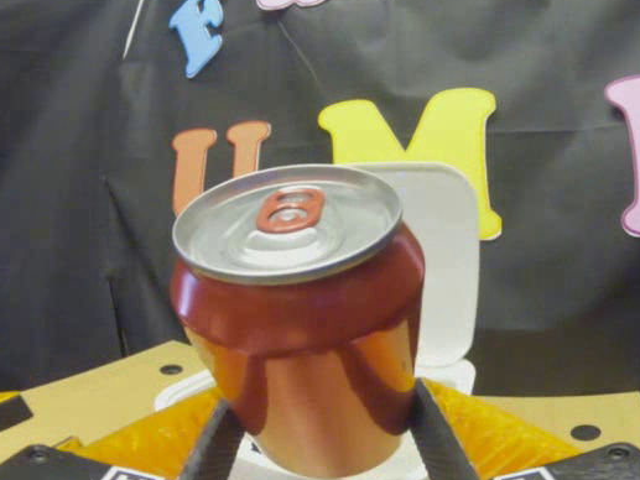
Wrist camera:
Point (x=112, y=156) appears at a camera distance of 109 centimetres.
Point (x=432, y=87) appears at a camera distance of 64 centimetres.
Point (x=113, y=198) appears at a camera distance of 109 centimetres.
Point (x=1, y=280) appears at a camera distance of 90 centimetres.
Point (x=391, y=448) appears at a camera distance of 13 centimetres.
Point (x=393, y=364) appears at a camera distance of 9 centimetres.
